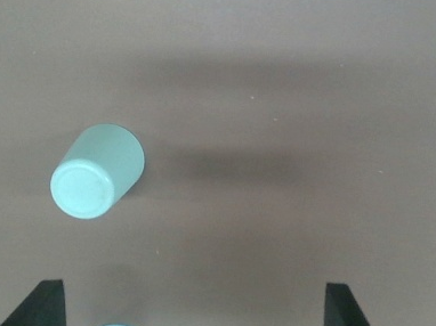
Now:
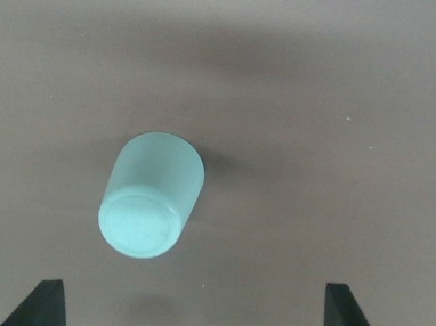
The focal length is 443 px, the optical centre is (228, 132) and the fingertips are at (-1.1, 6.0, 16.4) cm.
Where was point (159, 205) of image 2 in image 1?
[95, 174]
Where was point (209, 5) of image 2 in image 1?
[128, 18]
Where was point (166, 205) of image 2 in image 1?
[100, 174]
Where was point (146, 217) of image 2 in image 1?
[85, 183]
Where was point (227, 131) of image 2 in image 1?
[158, 118]
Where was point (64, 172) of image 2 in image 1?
[33, 163]
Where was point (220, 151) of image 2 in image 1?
[155, 135]
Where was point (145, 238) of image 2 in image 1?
[87, 201]
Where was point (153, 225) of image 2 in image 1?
[91, 189]
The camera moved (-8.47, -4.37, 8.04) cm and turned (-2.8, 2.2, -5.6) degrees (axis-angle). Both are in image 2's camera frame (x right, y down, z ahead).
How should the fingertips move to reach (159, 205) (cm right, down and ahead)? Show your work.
In image 1: (95, 174)
Lens distortion: small
Corrected for the turn = (95, 174) rotated by (2.8, -2.2, 5.6) degrees = (74, 139)
Disparity in x = 74 - 159 = -85 px
Pixels from centre = 74 - 228 = -154 px
Depth = (focal length * move right - pixels from centre * move ahead) / disparity = (443 * (-8.47) - (-154) * 8.04) / (-85) = (-3752.21 - (-1238.16)) / (-85) = -2514.05 / (-85) = 29.6 cm
Right of the camera = (x - centre x) * depth / focal length = (159 - 228) * 29.6 / 443 = -4.6 cm
Down from the camera = (y - centre y) * depth / focal length = (205 - 132) * 29.6 / 443 = 4.9 cm
From the fingertips = (right, down, depth) - fingertips = (-4.6, 4.9, 29.6) - (-1.1, 6.0, 16.4) = (-3.5, -1.1, 13.2) cm
Between the fingers? no
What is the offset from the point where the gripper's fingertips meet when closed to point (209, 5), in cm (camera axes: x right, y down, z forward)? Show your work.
In image 1: (128, 18)
Lens distortion: small
Corrected for the turn = (128, 18) rotated by (2.8, -2.2, 5.6) degrees = (121, -17)
Disparity in x = 121 - 209 = -88 px
Pixels from centre = 121 - 228 = -107 px
Depth = (focal length * move right - pixels from centre * move ahead) / disparity = (443 * (-8.47) - (-107) * 8.04) / (-88) = (-3752.21 - (-860.28)) / (-88) = -2891.93 / (-88) = 32.9 cm
Right of the camera = (x - centre x) * depth / focal length = (209 - 228) * 32.9 / 443 = -1.4 cm
Down from the camera = (y - centre y) * depth / focal length = (5 - 132) * 32.9 / 443 = -9.4 cm
From the fingertips = (right, down, depth) - fingertips = (-1.4, -9.4, 32.9) - (-1.1, 6.0, 16.4) = (-0.3, -15.4, 16.5) cm
Between the fingers? no
